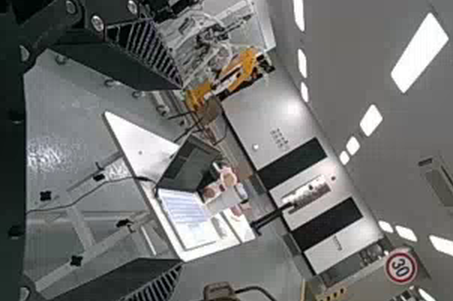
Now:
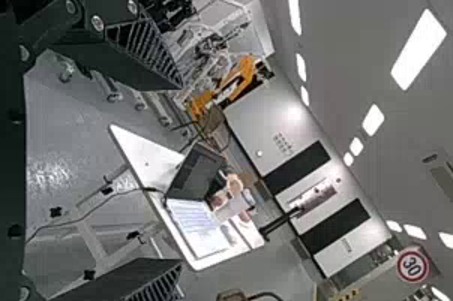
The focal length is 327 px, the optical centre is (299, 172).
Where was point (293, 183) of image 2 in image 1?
[287, 178]
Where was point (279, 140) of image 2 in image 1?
[276, 135]
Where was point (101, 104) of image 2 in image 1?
[97, 89]
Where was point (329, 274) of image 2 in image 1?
[318, 271]
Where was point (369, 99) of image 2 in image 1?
[368, 100]
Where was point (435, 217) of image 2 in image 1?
[427, 220]
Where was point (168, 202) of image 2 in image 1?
[160, 192]
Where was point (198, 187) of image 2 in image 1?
[191, 179]
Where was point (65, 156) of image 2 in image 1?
[58, 140]
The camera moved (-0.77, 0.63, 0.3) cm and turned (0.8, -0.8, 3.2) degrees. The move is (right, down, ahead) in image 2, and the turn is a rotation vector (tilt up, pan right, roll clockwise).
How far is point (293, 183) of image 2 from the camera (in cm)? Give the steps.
In image 1: (287, 178)
Lens distortion: small
Without the rotation = (287, 178) rotated by (-0.8, 0.8, -3.2) degrees = (292, 183)
Shift in x = 292 − 293 = -1 px, too small to triangulate
Depth by eye ≈ 957.6 cm
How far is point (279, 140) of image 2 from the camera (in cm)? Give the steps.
In image 1: (276, 135)
Lens distortion: small
Without the rotation = (276, 135) rotated by (-0.8, 0.8, -3.2) degrees = (279, 141)
Shift in y = 141 − 140 = 1 px, too small to triangulate
Depth by eye ≈ 928.1 cm
